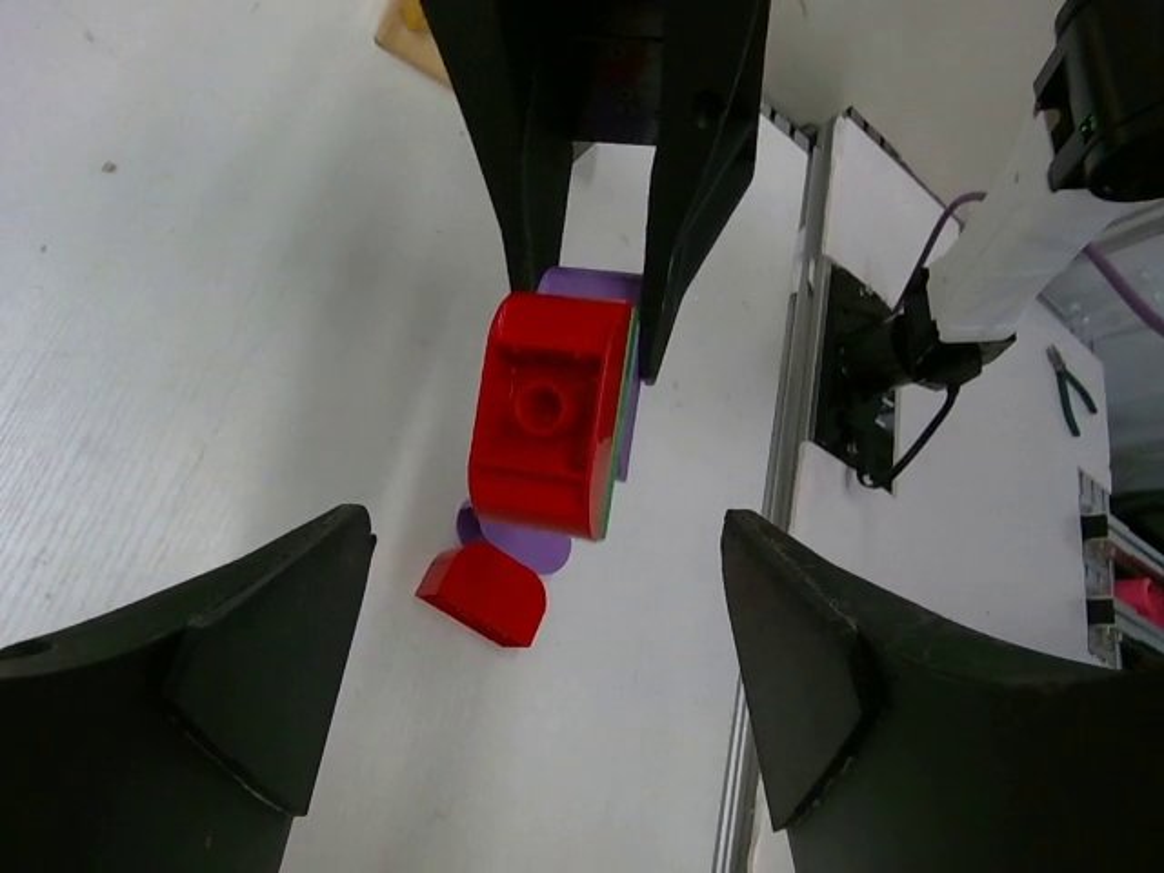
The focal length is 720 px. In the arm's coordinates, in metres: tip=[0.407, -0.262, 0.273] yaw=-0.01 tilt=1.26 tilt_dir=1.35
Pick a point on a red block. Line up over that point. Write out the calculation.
Red block: at (555, 353)
Spot straight below the gripper: (280, 609)
Offset right in the picture ≈ 0.010 m
Offset up in the picture ≈ 0.046 m
Picture right, in the arm's axes = (cos(yaw), sin(yaw)) = (cos(-0.01), sin(-0.01)) = (1.000, -0.010)
Picture up, in the arm's axes = (-sin(yaw), cos(yaw)) = (0.010, 1.000)
Move = offset right × picture right + offset up × picture up = 0.010 × (1.000, -0.010) + 0.046 × (0.010, 1.000) = (0.010, 0.046) m
Goal = tip + move = (0.407, -0.262) + (0.010, 0.046) = (0.417, -0.216) m
Distance to move = √(0.010² + 0.046²) = 0.047 m
Lined up before moving (within 0.02 m)? 0.047 ≥ 0.02, so no
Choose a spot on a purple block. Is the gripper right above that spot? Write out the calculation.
Purple block: at (542, 550)
Spot straight below the gripper: (280, 609)
Offset right in the picture ≈ 0.135 m
Offset up in the picture ≈ 0.039 m
Picture right, in the arm's axes = (cos(yaw), sin(yaw)) = (cos(-0.01), sin(-0.01)) = (1.000, -0.010)
Picture up, in the arm's axes = (-sin(yaw), cos(yaw)) = (0.010, 1.000)
Move = offset right × picture right + offset up × picture up = 0.135 × (1.000, -0.010) + 0.039 × (0.010, 1.000) = (0.135, 0.038) m
Goal = tip + move = (0.407, -0.262) + (0.135, 0.038) = (0.542, -0.224) m
Distance to move = √(0.135² + 0.038²) = 0.140 m
Lined up (within 0.02 m)? 0.140 ≥ 0.02, so no
